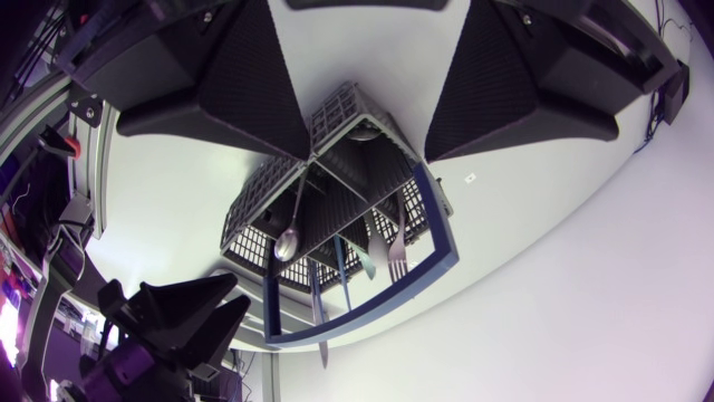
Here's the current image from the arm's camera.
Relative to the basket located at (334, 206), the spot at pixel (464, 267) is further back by 13 inches.
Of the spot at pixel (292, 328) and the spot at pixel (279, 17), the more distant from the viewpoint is the spot at pixel (292, 328).
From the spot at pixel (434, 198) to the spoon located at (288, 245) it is 6 inches.
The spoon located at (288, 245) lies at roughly 10 inches from the camera.
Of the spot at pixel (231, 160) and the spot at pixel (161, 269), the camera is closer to the spot at pixel (231, 160).
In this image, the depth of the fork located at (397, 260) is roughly 11 inches.
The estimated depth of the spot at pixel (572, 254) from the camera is 20 inches.
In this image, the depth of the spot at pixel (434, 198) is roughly 7 inches.
